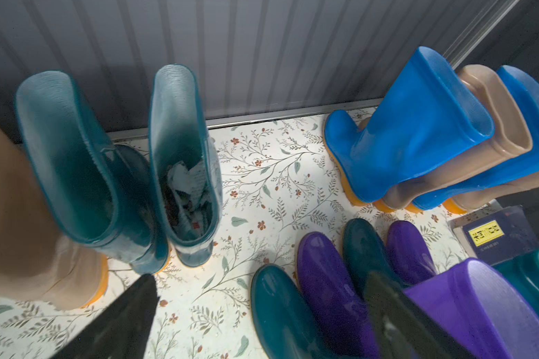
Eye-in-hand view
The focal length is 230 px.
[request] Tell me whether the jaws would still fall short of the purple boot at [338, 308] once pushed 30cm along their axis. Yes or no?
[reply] no
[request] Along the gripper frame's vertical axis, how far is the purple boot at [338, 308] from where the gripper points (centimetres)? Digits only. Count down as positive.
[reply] +24.7
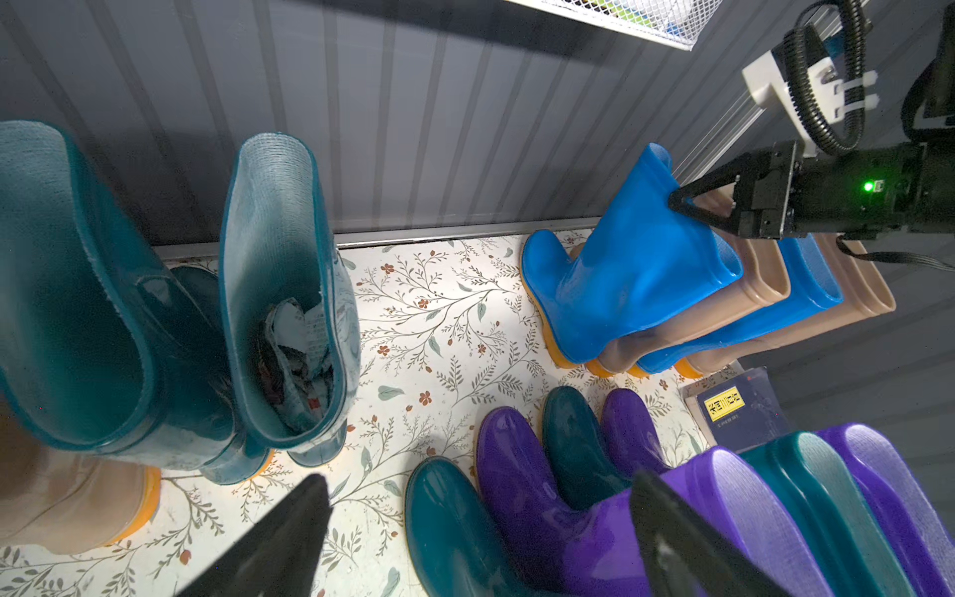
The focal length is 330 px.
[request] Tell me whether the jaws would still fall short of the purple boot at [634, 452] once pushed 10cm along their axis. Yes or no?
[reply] yes
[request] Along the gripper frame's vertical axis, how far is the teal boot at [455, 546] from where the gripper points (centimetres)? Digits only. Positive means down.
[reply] +24.5
